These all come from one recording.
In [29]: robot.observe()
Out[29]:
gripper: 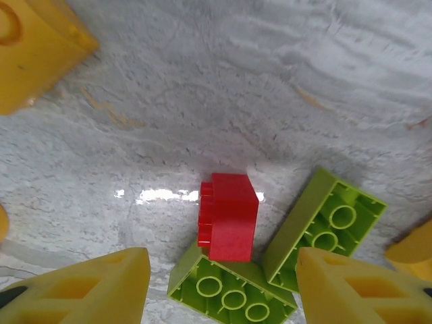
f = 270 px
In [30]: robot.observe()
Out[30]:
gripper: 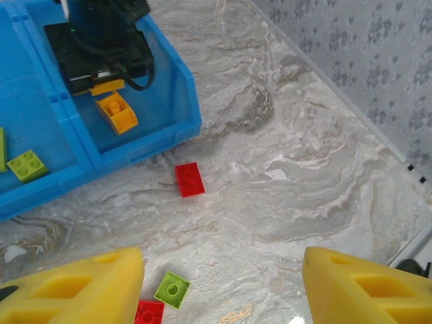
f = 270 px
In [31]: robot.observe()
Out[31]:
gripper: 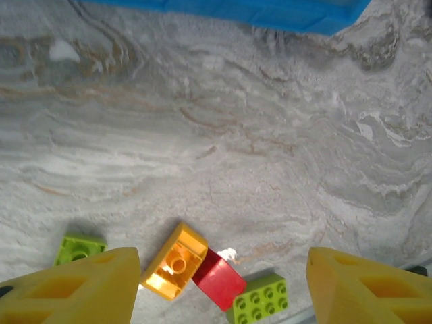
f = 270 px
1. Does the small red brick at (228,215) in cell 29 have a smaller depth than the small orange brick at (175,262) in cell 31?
Yes.
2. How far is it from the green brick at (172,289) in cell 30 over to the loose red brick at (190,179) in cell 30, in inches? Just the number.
5.4
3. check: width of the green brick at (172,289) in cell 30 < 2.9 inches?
Yes.
